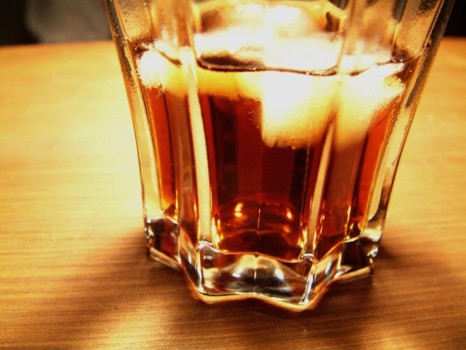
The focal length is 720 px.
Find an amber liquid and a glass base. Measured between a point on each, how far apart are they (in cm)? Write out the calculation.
Amber liquid: pixel (263, 173), depth: about 18.9 cm
Glass base: pixel (257, 268), depth: about 19.5 cm
Gap across the image: about 2.6 cm
Depth gap = 19.5 - 18.9 = 0.6 cm
Distance = sqrt(gap across the image^2 + depth gap^2) = sqrt(2.6^2 + 0.6^2) = 2.7 cm
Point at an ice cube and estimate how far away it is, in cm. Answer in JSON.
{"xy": [365, 101], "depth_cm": 17.7}
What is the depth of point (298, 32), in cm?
17.4
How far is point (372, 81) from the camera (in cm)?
17.4
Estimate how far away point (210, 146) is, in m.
0.185
